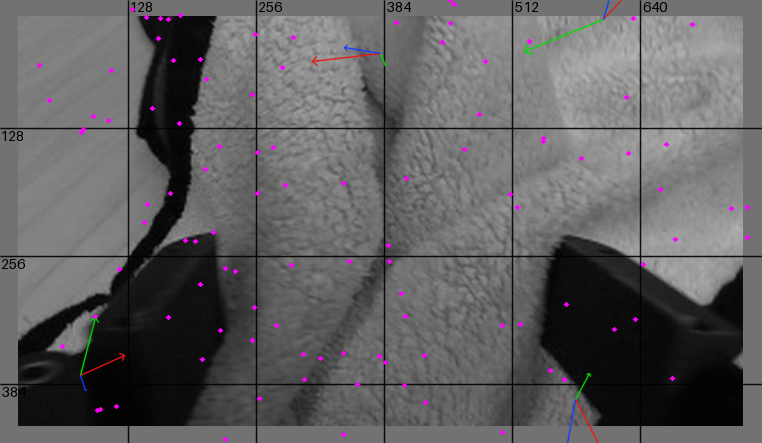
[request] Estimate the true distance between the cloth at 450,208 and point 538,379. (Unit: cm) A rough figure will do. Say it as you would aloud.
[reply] Four centimetres.
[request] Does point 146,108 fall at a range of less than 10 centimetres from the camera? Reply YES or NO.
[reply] NO.
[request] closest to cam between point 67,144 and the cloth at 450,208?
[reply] The cloth at 450,208.
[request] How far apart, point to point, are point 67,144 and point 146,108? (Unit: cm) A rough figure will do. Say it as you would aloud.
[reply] Three centimetres.
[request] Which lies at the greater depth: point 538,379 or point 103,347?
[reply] Point 538,379.
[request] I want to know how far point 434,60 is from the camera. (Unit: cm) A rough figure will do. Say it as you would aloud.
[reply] Nine centimetres.
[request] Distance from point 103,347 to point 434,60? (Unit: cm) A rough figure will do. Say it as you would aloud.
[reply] Seven centimetres.
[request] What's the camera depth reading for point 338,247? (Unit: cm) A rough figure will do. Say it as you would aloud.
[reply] Nine centimetres.
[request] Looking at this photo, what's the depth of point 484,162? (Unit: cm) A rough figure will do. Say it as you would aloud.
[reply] Ten centimetres.
